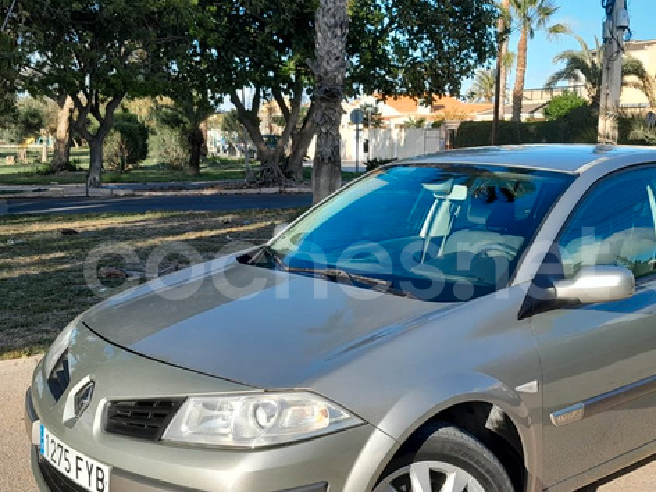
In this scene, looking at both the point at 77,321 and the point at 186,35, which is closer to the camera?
the point at 77,321

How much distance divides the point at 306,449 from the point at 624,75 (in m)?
43.8

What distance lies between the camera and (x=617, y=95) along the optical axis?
15838 mm

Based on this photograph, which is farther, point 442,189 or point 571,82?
point 571,82

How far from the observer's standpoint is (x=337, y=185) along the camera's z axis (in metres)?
11.4

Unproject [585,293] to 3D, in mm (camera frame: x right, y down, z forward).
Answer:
(971, 181, 3167)

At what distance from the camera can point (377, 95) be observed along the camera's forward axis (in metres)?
28.6

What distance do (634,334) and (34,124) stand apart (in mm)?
48177

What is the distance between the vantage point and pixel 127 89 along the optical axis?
22960mm

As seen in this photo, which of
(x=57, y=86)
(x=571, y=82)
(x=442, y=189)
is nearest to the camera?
(x=442, y=189)

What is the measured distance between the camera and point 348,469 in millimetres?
2608

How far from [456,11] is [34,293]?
19898 mm

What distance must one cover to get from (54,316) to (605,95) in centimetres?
1197

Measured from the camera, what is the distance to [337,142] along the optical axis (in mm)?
11621

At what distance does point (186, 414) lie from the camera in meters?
2.68

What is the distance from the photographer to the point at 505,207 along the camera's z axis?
12.2 feet

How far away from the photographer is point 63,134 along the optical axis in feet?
119

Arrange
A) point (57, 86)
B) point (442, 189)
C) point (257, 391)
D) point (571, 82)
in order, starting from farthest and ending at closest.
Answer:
point (571, 82) → point (57, 86) → point (442, 189) → point (257, 391)

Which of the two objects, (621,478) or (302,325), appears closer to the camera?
(302,325)

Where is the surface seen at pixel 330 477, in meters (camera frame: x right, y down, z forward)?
(0.01, 0.71, 2.59)

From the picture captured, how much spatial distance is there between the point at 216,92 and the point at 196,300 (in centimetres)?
2332

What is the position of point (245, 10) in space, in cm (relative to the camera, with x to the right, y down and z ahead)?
(-235, -672, 2439)

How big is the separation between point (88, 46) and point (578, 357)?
71.5ft
